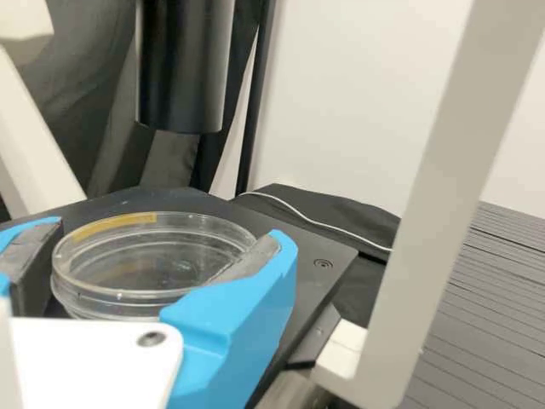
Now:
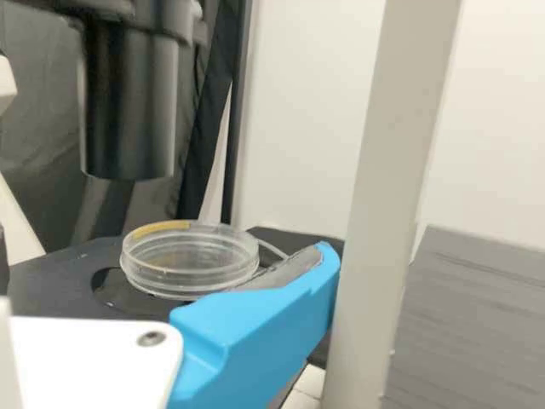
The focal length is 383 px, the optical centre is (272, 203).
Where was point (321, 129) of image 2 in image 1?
[348, 87]
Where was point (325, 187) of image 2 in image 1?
[347, 148]
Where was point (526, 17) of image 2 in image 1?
out of view
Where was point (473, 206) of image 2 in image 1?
[497, 176]
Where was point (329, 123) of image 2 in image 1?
[356, 80]
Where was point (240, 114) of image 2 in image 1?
[264, 65]
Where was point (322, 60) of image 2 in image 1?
[355, 12]
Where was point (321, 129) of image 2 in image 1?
[348, 86]
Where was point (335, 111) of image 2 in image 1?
[364, 67]
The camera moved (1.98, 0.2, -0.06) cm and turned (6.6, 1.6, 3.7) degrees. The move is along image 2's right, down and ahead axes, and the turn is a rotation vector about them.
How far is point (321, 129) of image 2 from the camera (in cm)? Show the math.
Same point in image 1: (348, 87)
Lens distortion: small
With the camera's turn undone = (348, 87) rotated by (-6.6, -1.6, -3.7) degrees = (329, 130)
Shift in x = 329 - 321 = 8 px, too small to triangulate
Depth by eye ≈ 98.1 cm
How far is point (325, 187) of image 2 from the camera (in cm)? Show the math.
Same point in image 1: (347, 148)
Lens distortion: small
With the camera's turn undone = (347, 148) rotated by (-6.6, -1.6, -3.7) degrees = (333, 188)
Shift in x = 333 - 325 = 8 px, too small to triangulate
Depth by eye ≈ 99.9 cm
